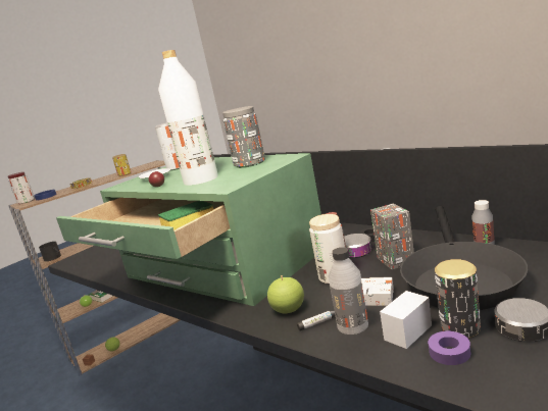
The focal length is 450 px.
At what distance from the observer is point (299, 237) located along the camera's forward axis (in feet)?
3.782

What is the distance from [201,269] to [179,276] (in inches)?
3.94

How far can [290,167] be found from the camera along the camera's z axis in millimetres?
1113

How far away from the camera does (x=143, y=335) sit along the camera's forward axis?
2.730 m

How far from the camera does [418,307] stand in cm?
79.3

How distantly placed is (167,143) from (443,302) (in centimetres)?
86.9

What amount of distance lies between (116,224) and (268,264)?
348 mm

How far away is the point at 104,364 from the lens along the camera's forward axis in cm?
253.0

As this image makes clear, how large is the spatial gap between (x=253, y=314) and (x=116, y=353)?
1910 mm

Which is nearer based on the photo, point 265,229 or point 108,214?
point 265,229

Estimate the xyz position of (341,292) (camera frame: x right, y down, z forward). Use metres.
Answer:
(0.123, 0.158, 0.827)

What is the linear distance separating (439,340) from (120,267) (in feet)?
3.293

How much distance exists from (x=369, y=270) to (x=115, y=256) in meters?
0.882

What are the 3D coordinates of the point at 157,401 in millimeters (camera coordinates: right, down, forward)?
(-544, 916, 2145)

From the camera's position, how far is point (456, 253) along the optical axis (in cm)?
102.0

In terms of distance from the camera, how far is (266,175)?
1045 mm

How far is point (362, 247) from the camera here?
1144 mm

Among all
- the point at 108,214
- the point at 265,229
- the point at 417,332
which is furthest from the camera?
the point at 108,214

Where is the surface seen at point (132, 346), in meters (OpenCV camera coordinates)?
(-0.819, 0.813, 2.648)

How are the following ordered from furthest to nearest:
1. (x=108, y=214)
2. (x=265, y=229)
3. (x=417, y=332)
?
(x=108, y=214), (x=265, y=229), (x=417, y=332)

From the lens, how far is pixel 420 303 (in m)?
0.797

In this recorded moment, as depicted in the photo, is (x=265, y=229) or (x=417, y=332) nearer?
(x=417, y=332)
